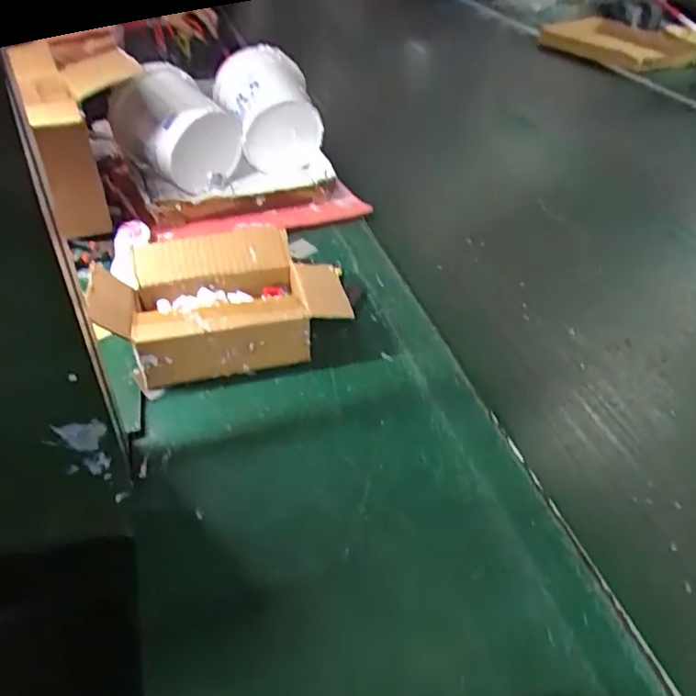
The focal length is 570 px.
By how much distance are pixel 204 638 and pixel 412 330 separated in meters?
0.328

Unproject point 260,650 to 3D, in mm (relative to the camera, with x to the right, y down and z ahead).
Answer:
(-51, 175, 329)

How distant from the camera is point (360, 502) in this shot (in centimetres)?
40.6

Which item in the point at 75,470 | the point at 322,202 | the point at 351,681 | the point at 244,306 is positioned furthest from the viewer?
the point at 322,202

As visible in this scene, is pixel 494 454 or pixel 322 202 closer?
pixel 494 454

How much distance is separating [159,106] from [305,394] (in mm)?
407

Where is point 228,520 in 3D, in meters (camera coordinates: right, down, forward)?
(-0.083, 0.119, 0.394)

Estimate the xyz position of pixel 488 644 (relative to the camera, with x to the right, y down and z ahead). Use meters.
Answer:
(0.083, 0.175, 0.336)

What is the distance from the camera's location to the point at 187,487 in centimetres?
41.5

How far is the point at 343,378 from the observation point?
503 millimetres

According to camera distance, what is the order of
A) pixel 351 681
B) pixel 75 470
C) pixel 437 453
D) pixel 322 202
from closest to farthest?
1. pixel 351 681
2. pixel 75 470
3. pixel 437 453
4. pixel 322 202

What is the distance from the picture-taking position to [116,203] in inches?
26.91

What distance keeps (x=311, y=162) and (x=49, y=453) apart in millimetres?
528

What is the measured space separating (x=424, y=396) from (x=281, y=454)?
0.432 feet

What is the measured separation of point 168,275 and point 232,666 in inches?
12.73

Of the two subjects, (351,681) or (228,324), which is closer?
(351,681)

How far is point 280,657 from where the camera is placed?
1.070ft

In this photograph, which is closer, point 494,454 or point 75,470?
point 75,470

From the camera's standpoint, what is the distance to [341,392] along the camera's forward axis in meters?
0.497

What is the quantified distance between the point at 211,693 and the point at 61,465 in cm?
16.3

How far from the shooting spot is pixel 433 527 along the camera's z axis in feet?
1.272

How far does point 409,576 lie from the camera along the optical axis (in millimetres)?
360

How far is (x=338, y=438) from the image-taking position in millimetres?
459
